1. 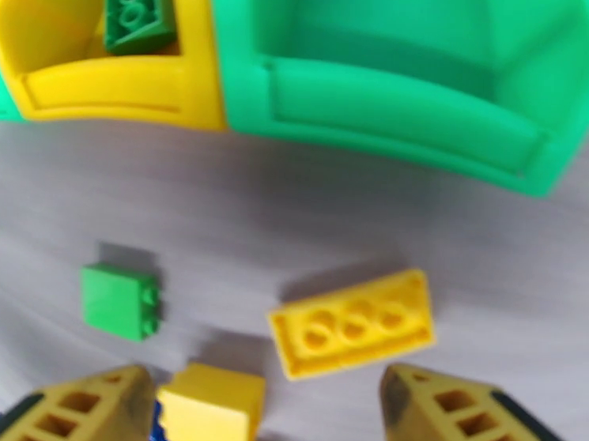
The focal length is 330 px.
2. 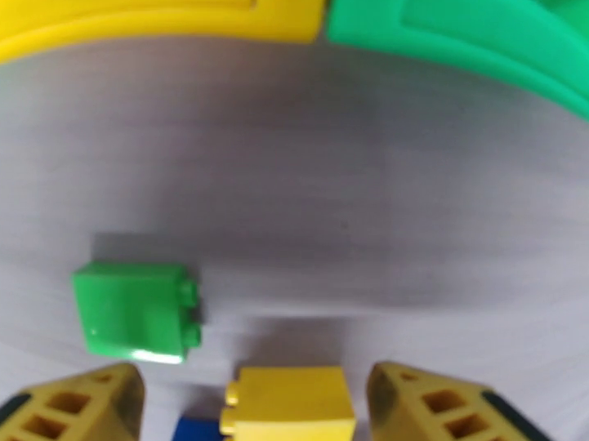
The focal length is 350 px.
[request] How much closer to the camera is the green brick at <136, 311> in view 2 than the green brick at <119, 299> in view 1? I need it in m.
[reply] 0.039 m
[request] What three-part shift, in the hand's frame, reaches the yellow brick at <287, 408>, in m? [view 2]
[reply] Right: 0.007 m, down: 0.015 m, back: 0.001 m
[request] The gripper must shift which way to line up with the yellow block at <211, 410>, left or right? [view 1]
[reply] Left
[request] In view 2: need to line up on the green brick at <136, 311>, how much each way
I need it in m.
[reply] Left: 0.042 m, up: 0.009 m
